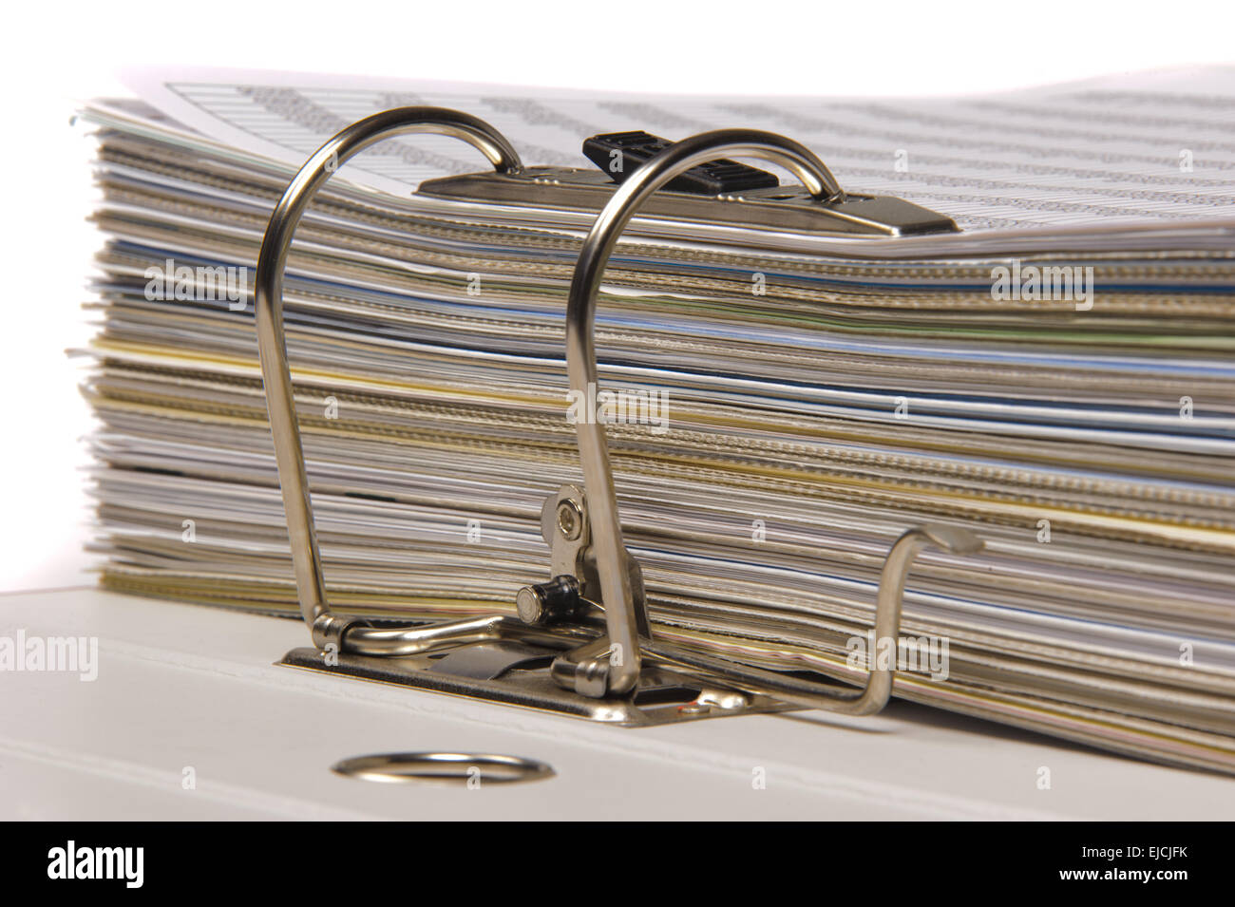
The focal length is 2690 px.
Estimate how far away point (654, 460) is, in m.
0.38
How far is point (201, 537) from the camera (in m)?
0.44
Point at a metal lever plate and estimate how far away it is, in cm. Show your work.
Location: (698, 207)
Edges: (420, 185), (954, 222)
Span in pixels = √((954 - 420)² + (222 - 185)²) = 535 px
Physical span ≈ 7.5 cm
Depth = focal length × physical span / span in pixels = 2690 × 7.5 / 535 = 37.7 cm
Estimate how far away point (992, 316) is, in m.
0.35
